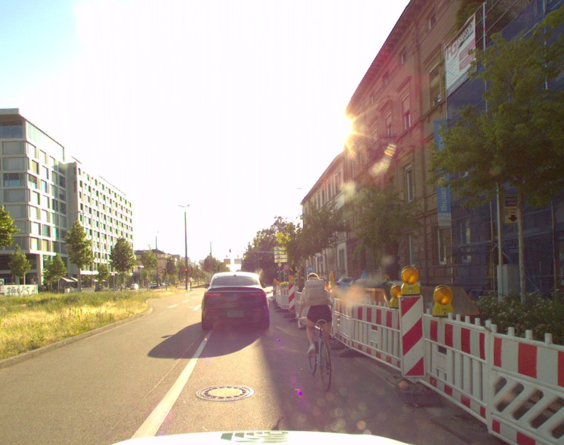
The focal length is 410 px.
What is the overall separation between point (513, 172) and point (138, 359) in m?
8.22

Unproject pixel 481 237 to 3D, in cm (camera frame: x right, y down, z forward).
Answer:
(648, 58, 1423)

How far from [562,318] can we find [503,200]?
4.17 metres

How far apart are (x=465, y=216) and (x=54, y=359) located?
13710mm

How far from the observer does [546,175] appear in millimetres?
9056

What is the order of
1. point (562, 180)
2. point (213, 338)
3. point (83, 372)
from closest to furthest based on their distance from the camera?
point (83, 372) → point (562, 180) → point (213, 338)

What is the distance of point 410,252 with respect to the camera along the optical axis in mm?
24317

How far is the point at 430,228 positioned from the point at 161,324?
1438 centimetres

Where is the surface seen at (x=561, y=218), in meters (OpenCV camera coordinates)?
(6.86, -0.03, 10.97)

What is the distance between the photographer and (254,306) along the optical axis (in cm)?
1122

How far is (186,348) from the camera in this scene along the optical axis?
8.65 meters

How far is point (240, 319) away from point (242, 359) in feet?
13.2

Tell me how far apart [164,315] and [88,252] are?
12308mm

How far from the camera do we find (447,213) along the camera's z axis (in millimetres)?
16359

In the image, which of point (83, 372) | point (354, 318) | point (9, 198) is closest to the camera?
point (83, 372)

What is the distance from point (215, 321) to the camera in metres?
11.8

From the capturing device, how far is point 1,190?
77.0 meters

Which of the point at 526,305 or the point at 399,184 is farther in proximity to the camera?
the point at 399,184

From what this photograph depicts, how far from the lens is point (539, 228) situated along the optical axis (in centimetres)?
1180

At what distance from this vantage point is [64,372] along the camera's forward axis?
21.0 feet

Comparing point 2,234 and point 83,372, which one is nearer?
point 83,372

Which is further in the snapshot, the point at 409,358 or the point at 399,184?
the point at 399,184

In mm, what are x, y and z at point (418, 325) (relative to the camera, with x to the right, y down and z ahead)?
(1733, 1323, 5355)
